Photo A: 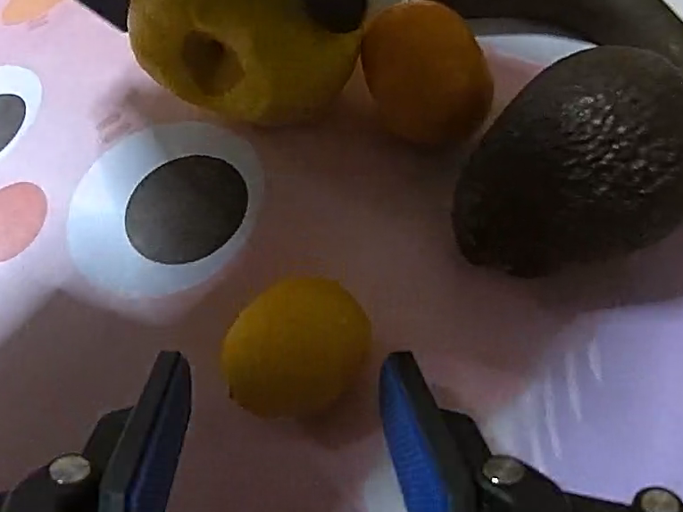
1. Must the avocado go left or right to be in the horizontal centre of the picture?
left
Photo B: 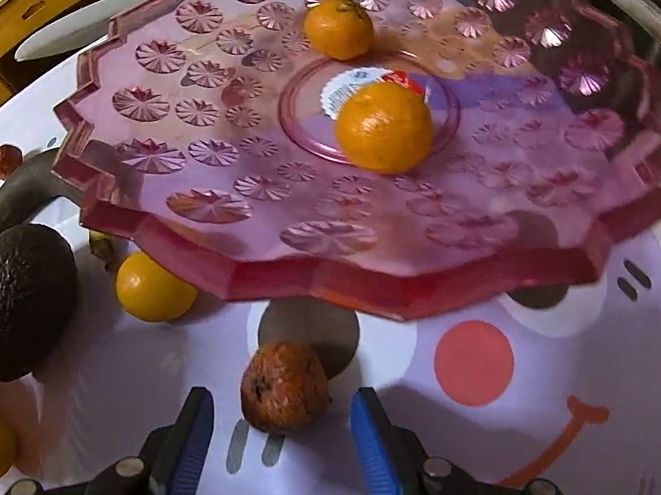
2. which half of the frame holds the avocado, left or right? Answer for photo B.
left
